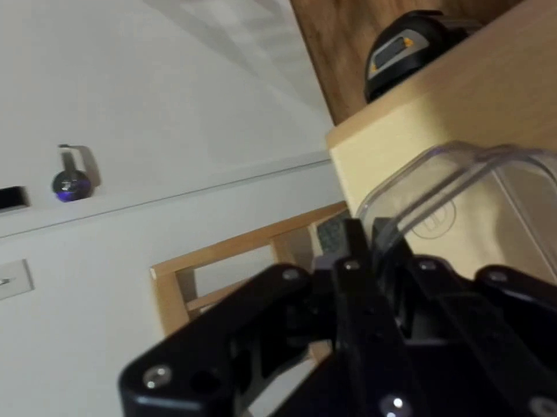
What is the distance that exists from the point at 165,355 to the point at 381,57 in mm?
1109

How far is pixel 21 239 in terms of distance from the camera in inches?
36.37

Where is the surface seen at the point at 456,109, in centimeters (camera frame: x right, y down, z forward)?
(16.2, -9.0, 38.1)

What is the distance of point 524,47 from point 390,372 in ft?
1.104

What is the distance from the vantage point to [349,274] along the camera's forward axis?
0.403ft

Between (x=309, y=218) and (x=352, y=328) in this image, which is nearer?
(x=352, y=328)

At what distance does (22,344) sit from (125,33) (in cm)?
92.8

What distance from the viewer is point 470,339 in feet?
0.286

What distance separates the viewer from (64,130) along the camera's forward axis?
1.156 metres

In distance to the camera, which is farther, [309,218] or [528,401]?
[309,218]

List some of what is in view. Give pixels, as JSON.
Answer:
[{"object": "clear container", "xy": [525, 226]}]

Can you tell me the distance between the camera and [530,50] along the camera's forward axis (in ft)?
1.047

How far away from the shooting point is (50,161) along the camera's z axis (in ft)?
3.665

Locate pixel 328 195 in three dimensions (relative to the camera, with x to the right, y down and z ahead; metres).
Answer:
(0.157, -0.041, 1.335)

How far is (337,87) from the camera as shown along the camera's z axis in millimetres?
1613

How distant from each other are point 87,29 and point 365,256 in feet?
4.557

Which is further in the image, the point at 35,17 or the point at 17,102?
the point at 35,17

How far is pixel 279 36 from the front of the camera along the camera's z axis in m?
1.636
